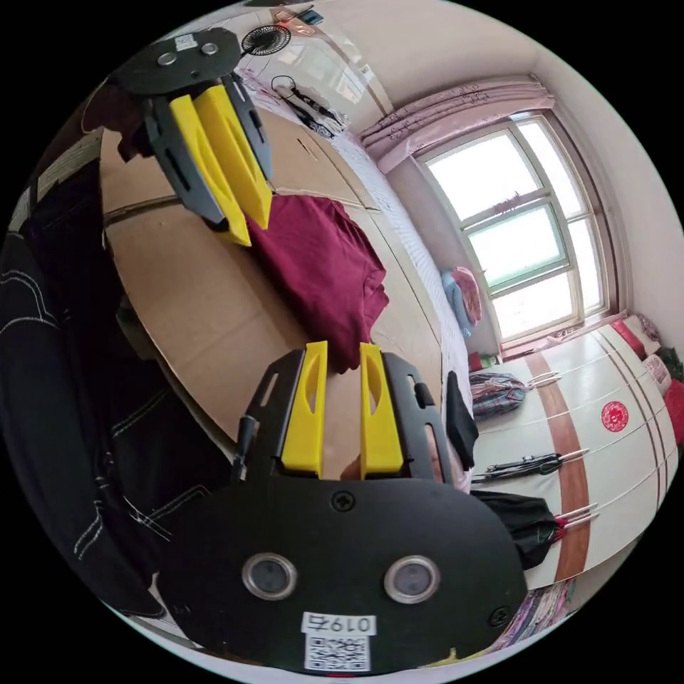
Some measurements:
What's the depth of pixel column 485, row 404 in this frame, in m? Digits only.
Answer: 1.503
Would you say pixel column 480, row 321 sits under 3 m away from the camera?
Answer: Yes
